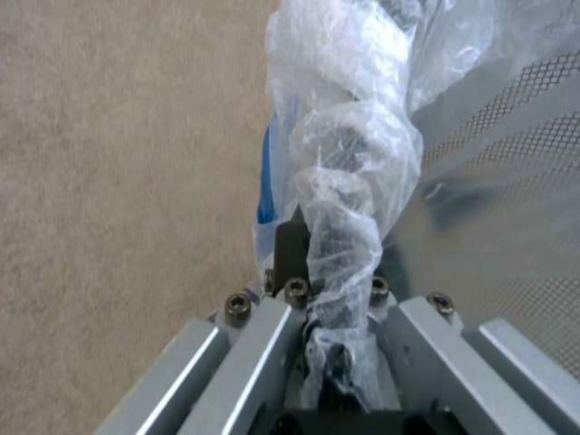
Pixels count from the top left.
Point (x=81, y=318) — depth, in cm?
roughly 34.1cm
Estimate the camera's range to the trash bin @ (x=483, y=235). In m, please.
roughly 0.231m
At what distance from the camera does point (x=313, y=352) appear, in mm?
roughly 94mm
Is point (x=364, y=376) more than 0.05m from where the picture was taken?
yes
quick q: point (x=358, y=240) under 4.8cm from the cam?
no
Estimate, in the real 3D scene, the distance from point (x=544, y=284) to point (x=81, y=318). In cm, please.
roughly 45.0cm
